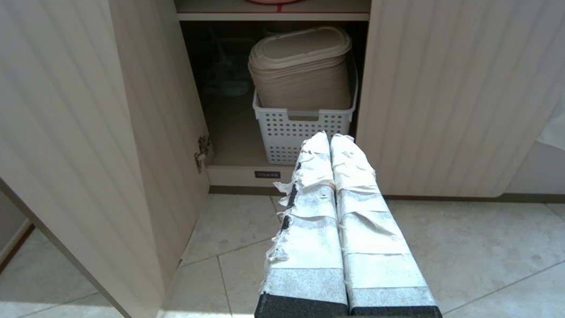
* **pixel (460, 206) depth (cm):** 91.6
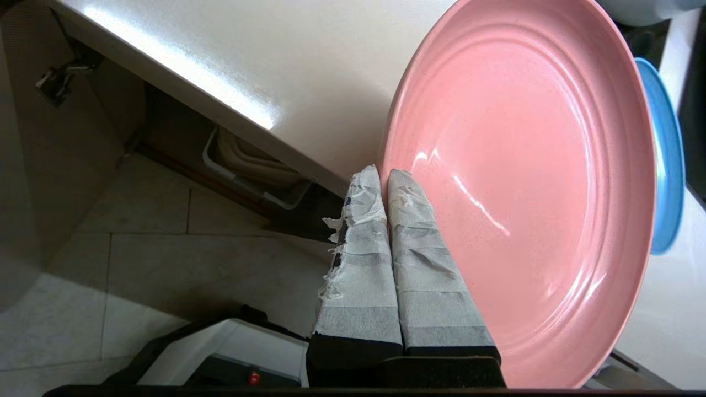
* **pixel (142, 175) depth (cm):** 94.9
